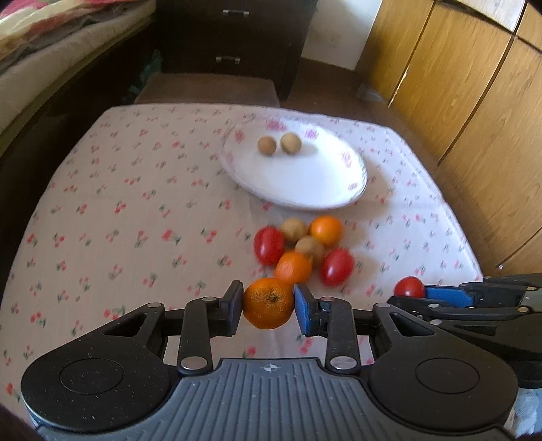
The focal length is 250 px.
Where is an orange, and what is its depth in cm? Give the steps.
Position in the image: (268, 300)
Edge pixels: (268, 277), (268, 329)
Size in pixels = 329 − 277 = 52 px
Physical size ≈ 3.0 cm
Distance = focal length × physical size / size in pixels = 250 × 3.0 / 52 = 14.4 cm
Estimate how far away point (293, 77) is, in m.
0.90
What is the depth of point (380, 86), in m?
1.02
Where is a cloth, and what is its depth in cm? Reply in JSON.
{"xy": [140, 218], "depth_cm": 23.3}
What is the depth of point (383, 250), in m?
0.27
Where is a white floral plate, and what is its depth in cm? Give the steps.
Position in the image: (326, 176)
Edge pixels: (222, 149), (367, 179)
Size in pixels = √((367 − 222)² + (179 − 149)²) = 148 px
Physical size ≈ 17.9 cm
Distance = focal length × physical size / size in pixels = 250 × 17.9 / 148 = 30.2 cm
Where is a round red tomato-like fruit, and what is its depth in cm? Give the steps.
Position in the image: (337, 265)
Edge pixels: (322, 281), (349, 254)
Size in pixels = √((349 − 322)² + (281 − 254)²) = 38 px
Physical size ≈ 3.6 cm
Distance = focal length × physical size / size in pixels = 250 × 3.6 / 38 = 23.7 cm
